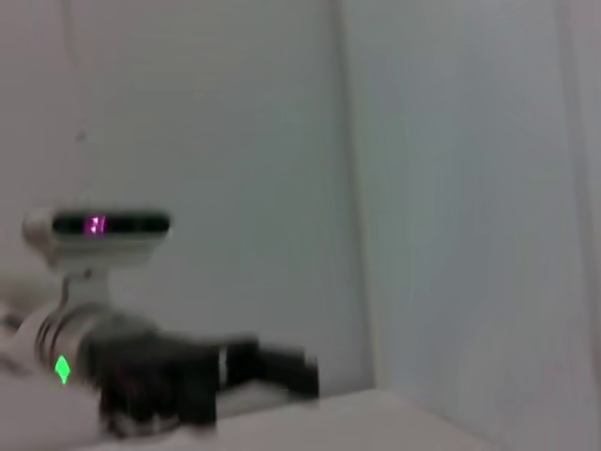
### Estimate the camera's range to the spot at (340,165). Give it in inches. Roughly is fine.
33in

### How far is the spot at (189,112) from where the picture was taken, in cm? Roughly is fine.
77cm

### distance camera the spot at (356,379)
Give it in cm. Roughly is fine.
82cm

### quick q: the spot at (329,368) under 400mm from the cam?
nope

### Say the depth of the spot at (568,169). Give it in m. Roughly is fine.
0.49m

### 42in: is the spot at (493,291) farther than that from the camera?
nope

